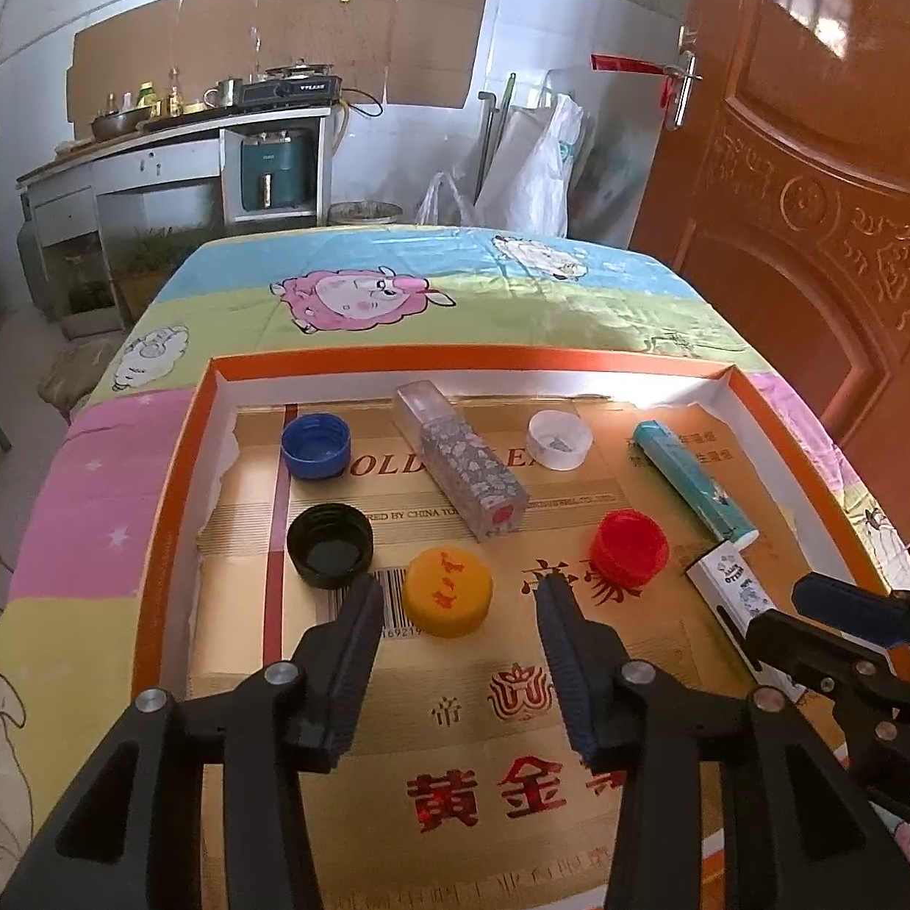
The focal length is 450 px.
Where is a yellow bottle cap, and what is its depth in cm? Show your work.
Location: (449, 584)
Opposite edges: (439, 636), (455, 548)
Size in the image = sqrt((455 - 439)**2 + (636 - 548)**2) = 89 px
Actual size ~ 2.9 cm
Depth = focal length * actual size / size in the image = 450 * 2.9 / 89 = 14.7 cm
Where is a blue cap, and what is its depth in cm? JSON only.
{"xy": [318, 445], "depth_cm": 18.7}
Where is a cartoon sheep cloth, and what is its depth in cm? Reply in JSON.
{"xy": [322, 299], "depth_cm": 29.5}
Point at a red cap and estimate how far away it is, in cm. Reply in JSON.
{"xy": [628, 551], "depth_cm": 16.0}
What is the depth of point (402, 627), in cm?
14.1
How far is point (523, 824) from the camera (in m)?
0.105
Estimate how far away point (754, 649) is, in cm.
12.4
